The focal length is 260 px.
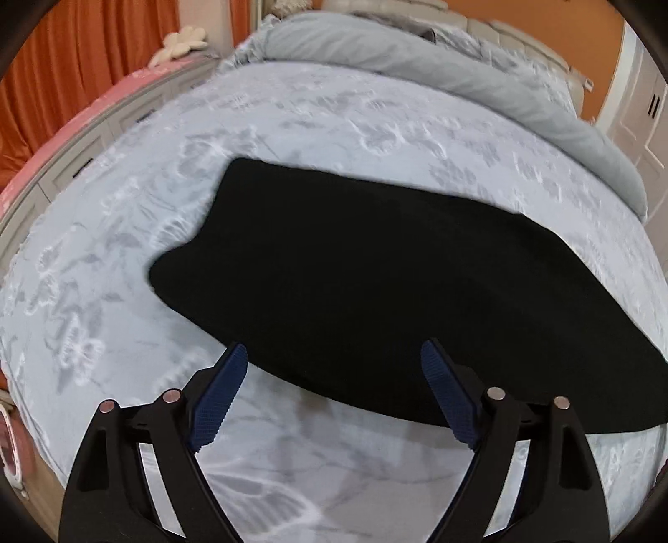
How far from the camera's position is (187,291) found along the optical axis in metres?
0.175

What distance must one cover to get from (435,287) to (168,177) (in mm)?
333

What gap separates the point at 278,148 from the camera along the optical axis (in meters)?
0.307

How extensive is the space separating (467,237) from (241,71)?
84.0cm

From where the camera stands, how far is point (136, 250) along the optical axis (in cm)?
20.5

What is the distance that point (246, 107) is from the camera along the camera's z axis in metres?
0.395

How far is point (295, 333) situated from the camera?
0.164 m

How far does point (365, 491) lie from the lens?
117mm

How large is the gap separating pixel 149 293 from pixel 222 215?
98 millimetres

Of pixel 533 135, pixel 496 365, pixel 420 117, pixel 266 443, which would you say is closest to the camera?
pixel 266 443

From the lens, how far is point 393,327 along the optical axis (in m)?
0.169

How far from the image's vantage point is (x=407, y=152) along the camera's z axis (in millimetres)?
323

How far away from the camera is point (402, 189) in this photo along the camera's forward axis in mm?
252

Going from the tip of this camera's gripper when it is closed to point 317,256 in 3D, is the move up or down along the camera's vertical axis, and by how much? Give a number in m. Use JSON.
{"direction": "up", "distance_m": 0.046}

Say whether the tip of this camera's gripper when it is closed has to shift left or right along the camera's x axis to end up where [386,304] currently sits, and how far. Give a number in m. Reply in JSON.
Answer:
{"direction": "right", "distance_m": 0.038}

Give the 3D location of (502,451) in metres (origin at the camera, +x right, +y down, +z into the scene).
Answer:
(0.044, 0.046, 0.043)

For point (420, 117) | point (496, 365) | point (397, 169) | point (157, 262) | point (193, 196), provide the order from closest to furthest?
point (496, 365)
point (157, 262)
point (193, 196)
point (397, 169)
point (420, 117)

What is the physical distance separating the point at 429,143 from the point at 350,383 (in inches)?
14.42

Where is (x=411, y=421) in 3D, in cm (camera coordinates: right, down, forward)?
(5.2, 9.9, 14.4)

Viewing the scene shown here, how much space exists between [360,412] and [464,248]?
161 millimetres

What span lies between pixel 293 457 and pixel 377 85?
2.426 feet

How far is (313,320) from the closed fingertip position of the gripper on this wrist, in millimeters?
40

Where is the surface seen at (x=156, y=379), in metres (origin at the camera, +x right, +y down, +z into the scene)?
(-0.130, 0.080, 0.145)

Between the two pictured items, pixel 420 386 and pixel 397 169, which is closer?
pixel 420 386

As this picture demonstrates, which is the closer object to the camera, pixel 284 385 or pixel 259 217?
pixel 284 385

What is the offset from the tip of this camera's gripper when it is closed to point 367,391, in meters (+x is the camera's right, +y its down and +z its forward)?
(0.022, 0.041, 0.019)
